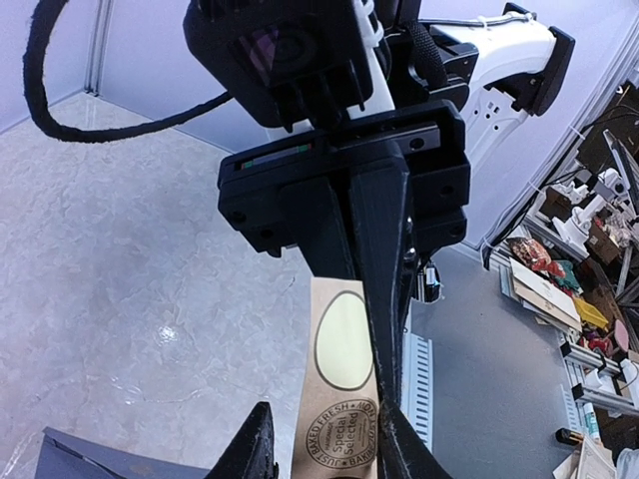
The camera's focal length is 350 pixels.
Prompt: Give a pixel on a brown printed sticker, and its distance along the optical axis in m. Write N/A for anything that's not in the picture.
Response: (344, 439), 0.087 m

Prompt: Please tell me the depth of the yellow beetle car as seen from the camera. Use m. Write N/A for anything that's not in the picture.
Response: N/A

Prompt: The spot at (25, 362) is how far from the camera? Use m.
Response: About 0.257 m.

